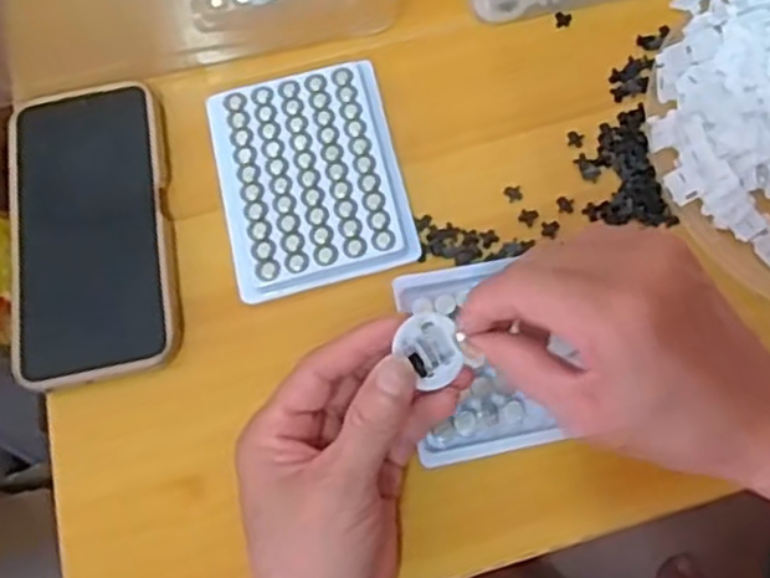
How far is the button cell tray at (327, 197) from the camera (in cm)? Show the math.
Edges: (283, 76), (334, 284)
True span across the line of sight ≈ 12.0 cm
Span in the image = √((334 − 283)² + (284 − 76)²) = 214 px
Focal length ≈ 860 px
Depth = focal length × true span / span in the image = 860 × 12.0 / 214 = 48.2 cm
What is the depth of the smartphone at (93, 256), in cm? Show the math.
Edges: (72, 94), (99, 380)
True span across the line of sight ≈ 15.7 cm
Span in the image = √((99 − 72)² + (380 − 94)²) = 287 px
Depth = focal length × true span / span in the image = 860 × 15.7 / 287 = 47.0 cm
